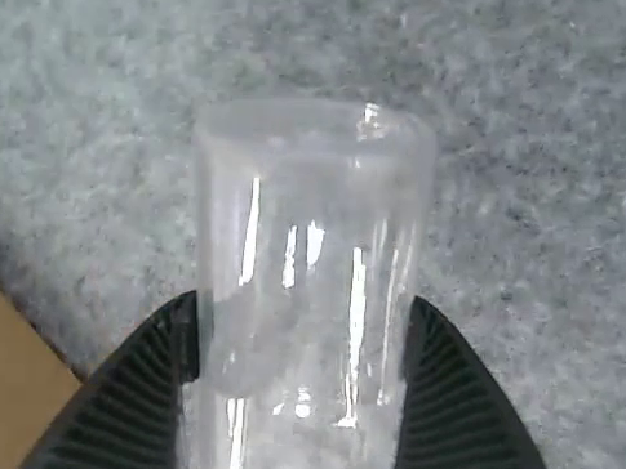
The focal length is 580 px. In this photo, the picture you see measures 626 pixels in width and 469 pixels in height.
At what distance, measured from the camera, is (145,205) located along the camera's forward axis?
0.196m

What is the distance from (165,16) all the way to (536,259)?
0.434 ft

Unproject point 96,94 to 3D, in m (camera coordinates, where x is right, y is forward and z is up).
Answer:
(-0.072, 0.195, 0.047)

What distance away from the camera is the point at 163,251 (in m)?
0.197

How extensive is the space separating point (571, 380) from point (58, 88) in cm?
18.5

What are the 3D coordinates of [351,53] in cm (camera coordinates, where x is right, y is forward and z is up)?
(1.1, 16.4, 5.2)

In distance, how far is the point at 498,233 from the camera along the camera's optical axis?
0.525 ft

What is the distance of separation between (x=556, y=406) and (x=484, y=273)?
42 mm

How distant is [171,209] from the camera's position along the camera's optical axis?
0.634 ft

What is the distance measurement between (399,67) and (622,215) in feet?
0.232

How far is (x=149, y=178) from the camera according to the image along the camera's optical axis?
0.194m

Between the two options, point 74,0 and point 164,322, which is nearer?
point 164,322

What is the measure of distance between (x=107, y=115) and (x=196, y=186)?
0.039 m

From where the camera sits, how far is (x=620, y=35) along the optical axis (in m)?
0.142

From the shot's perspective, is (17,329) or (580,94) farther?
(17,329)

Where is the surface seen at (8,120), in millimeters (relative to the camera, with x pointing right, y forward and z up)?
(-107, 208, 40)

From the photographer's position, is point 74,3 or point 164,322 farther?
point 74,3

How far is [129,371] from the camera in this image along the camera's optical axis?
106 mm

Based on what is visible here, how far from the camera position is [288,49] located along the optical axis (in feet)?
0.558

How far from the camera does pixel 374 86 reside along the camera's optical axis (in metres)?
0.164

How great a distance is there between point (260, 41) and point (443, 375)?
113mm
